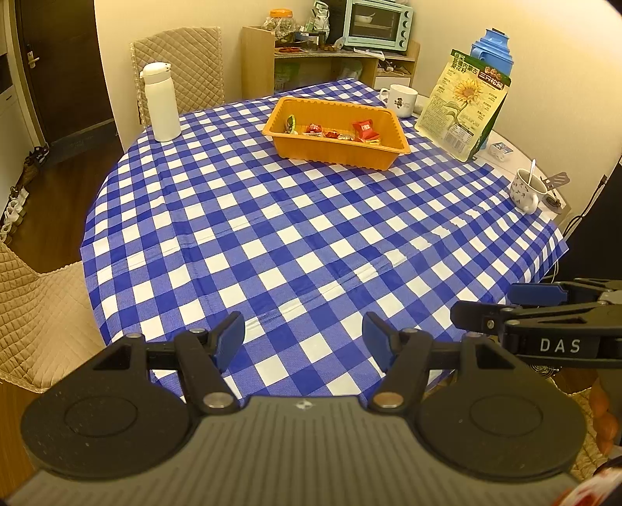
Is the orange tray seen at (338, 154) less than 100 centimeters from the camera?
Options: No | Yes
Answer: Yes
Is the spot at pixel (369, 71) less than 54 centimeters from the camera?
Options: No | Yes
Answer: No
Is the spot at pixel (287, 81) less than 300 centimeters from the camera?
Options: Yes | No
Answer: Yes
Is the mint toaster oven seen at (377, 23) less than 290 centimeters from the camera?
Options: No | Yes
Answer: Yes
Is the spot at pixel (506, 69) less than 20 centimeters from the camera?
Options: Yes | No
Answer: No
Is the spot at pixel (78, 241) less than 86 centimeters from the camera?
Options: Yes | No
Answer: No
